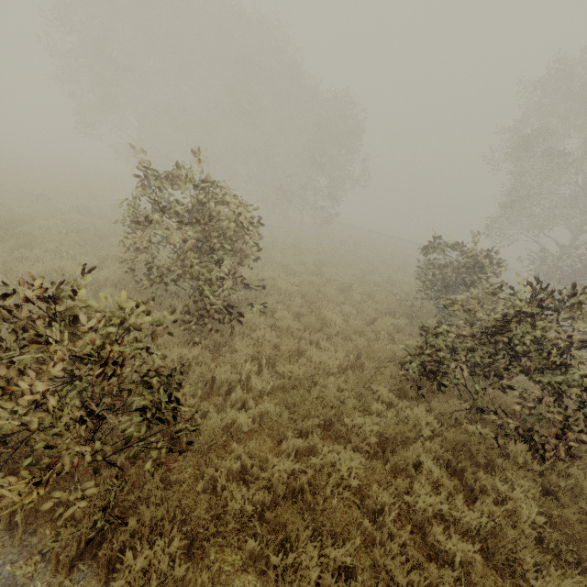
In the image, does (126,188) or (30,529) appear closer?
(30,529)

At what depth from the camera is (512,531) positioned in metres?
3.55

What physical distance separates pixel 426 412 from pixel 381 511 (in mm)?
2864

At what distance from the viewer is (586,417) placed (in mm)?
5090

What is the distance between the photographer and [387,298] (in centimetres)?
1198

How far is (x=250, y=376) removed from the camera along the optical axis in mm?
5727

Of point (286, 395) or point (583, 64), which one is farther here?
point (583, 64)

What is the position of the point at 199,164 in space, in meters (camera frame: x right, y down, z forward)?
(-1.95, -2.67, 6.08)

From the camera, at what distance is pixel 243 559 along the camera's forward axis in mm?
3127

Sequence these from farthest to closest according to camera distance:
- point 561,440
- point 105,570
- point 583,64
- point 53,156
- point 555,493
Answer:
1. point 53,156
2. point 583,64
3. point 561,440
4. point 555,493
5. point 105,570

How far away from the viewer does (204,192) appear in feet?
18.8

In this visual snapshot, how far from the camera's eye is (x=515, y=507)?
408 cm

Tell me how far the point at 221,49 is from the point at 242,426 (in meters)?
30.4

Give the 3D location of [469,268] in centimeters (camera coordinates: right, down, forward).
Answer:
(616, -88, 1029)

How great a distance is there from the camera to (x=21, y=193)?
1426 cm

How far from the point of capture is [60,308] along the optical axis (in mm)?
2635

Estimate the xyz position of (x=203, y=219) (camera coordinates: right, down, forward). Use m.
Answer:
(-1.93, -1.58, 6.26)

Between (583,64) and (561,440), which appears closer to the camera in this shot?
(561,440)

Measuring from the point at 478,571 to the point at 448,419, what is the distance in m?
2.94

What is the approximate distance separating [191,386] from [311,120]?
1086 inches

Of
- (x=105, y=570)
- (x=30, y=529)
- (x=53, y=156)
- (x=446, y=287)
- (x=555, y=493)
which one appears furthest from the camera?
(x=53, y=156)
